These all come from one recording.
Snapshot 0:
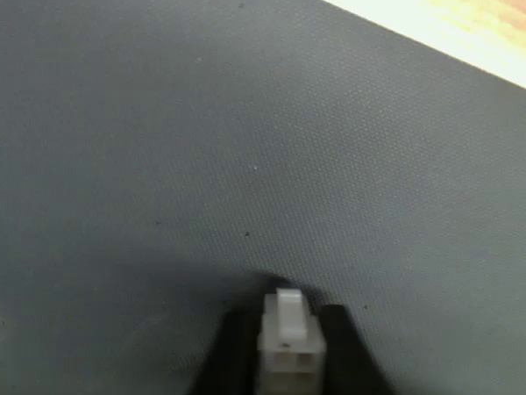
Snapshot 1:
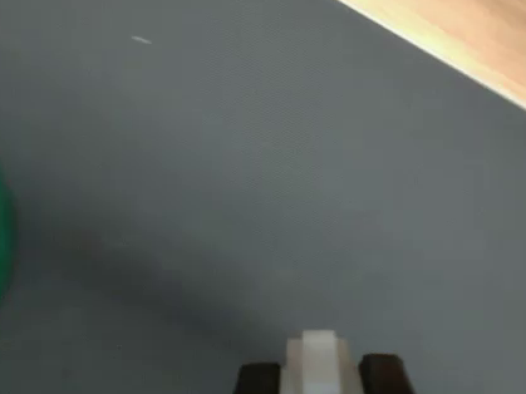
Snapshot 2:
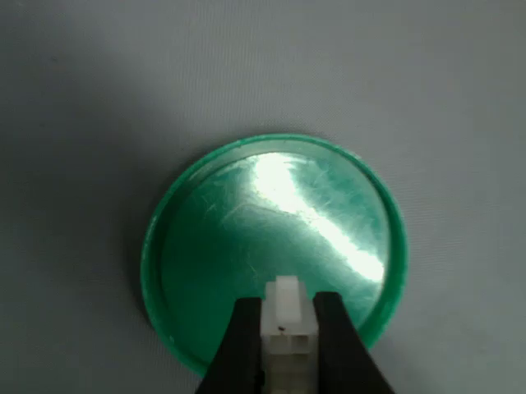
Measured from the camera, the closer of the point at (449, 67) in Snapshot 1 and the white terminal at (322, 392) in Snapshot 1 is the white terminal at (322, 392) in Snapshot 1.
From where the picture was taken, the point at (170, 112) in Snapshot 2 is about 6.0 inches away.
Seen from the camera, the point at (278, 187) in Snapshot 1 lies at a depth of 9.1 inches.
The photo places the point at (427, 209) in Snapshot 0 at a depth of 5.0 inches.
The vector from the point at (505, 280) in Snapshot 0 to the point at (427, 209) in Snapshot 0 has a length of 1.1 inches.
